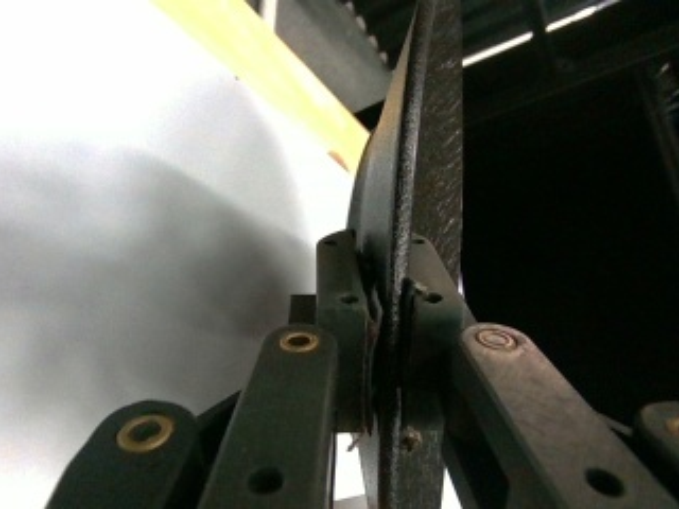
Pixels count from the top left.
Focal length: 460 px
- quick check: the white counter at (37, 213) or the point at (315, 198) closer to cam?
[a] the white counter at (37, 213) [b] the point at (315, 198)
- [a]
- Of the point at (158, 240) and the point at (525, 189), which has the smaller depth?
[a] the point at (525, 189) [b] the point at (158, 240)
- [b]
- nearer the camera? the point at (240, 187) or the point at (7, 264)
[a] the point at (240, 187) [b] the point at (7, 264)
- [b]
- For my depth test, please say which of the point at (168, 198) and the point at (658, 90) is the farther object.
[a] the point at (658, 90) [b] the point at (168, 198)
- [a]
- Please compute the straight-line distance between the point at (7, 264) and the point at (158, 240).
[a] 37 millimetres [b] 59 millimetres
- [b]
